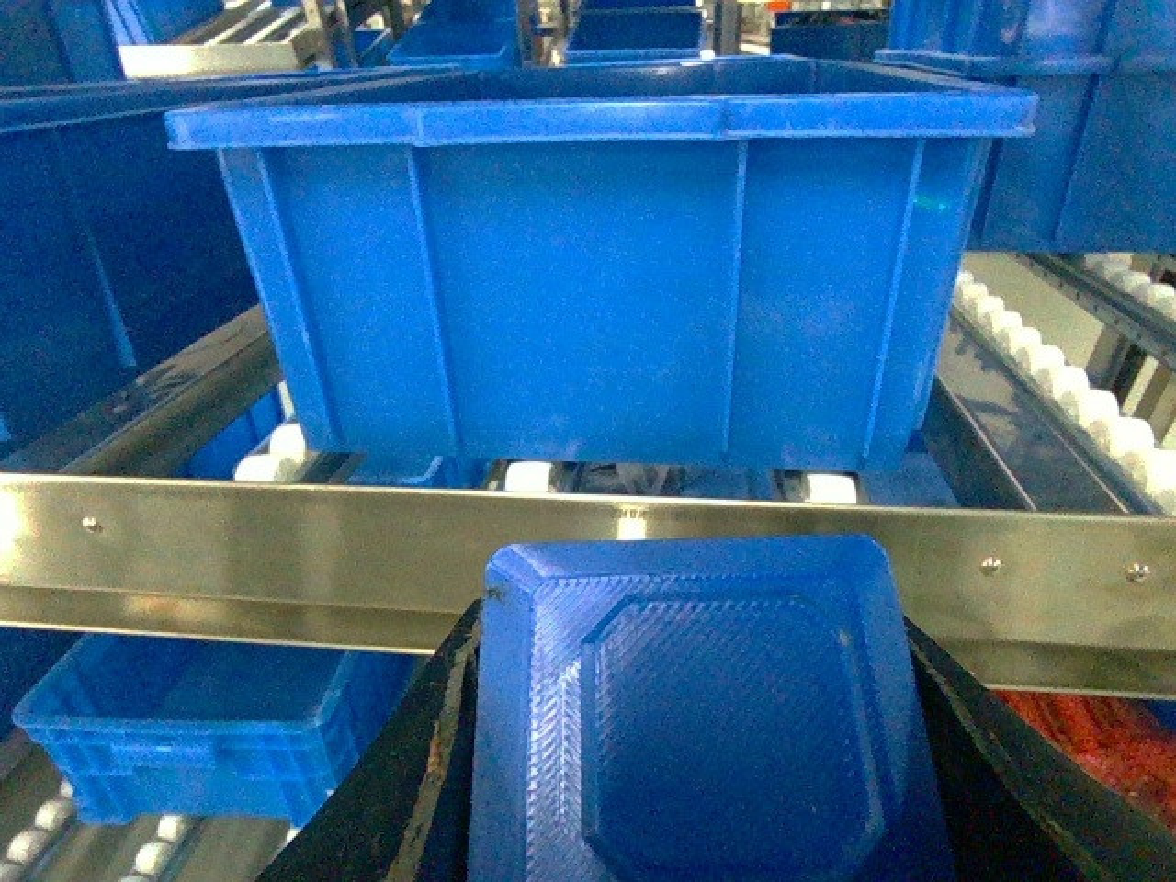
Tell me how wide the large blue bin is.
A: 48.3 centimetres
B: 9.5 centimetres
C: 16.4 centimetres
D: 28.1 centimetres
C
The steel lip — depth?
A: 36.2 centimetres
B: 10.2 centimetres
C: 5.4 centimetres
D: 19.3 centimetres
A
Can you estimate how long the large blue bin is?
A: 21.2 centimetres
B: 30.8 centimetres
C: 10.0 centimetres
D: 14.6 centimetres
B
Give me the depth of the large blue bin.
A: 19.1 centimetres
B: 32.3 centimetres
B
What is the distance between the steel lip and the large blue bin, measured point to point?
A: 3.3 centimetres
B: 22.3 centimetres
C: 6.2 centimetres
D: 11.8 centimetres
B
